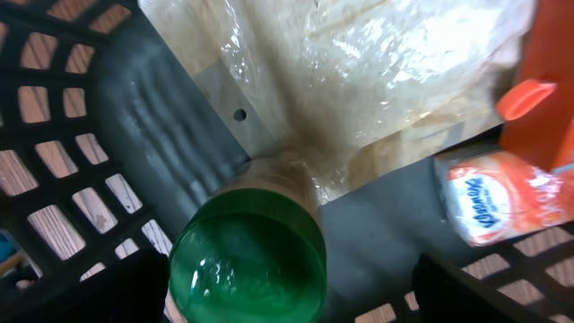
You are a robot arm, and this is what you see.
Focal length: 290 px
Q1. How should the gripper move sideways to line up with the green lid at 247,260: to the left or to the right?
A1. left

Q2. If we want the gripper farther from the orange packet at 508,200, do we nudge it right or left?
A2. left

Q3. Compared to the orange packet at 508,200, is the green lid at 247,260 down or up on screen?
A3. down

